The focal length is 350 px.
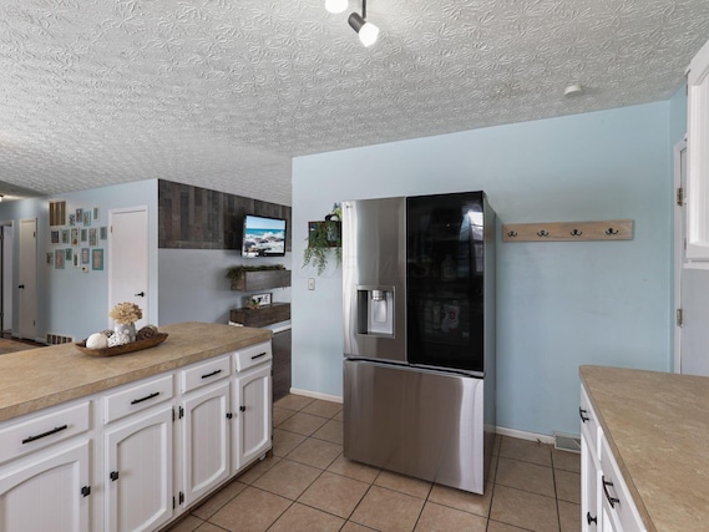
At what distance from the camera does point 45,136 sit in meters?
2.83

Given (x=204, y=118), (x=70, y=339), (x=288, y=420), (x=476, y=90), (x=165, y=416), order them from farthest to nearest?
(x=70, y=339) > (x=288, y=420) > (x=204, y=118) > (x=476, y=90) > (x=165, y=416)

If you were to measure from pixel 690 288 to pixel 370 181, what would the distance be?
225cm

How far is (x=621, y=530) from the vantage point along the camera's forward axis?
877 mm

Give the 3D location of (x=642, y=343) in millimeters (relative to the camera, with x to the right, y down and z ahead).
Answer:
(1907, 513, 2328)

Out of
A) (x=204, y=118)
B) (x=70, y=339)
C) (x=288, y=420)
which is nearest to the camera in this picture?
(x=204, y=118)

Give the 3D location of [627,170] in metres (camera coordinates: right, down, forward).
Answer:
(1.82, -0.64, 2.35)

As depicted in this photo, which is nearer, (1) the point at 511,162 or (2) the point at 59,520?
(2) the point at 59,520

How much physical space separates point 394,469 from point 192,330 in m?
1.56

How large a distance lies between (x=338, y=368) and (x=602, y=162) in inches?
104

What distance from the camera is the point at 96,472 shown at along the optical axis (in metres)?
1.35

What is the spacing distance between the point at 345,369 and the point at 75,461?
54.5 inches

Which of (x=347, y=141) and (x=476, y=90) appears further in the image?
(x=347, y=141)

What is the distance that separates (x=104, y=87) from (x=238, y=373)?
6.03 feet

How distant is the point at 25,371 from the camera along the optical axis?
1422 mm

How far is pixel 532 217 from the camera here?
2565 millimetres

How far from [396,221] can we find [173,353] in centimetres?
141

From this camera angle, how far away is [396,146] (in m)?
3.00

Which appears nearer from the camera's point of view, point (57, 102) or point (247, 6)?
point (247, 6)

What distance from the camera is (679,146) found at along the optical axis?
6.76 feet

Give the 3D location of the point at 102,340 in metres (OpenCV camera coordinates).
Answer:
(-1.20, 0.36, 1.66)

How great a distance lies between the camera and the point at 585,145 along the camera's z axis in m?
2.44

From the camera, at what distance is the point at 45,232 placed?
18.1ft
